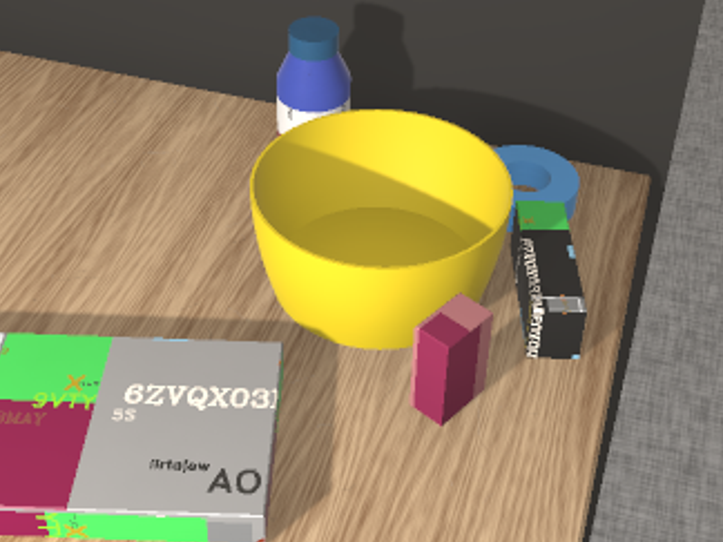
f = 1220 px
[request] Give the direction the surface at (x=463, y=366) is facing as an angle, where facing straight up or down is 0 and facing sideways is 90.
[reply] ~90°
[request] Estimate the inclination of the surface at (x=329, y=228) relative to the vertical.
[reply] ~89°
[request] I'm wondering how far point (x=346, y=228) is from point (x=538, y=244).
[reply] ~124 millimetres
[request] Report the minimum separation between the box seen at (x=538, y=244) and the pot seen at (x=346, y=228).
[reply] ~10 millimetres
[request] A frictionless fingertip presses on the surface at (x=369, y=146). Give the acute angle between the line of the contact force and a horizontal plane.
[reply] ~7°
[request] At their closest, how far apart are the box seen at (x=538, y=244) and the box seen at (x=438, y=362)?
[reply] ~34 millimetres
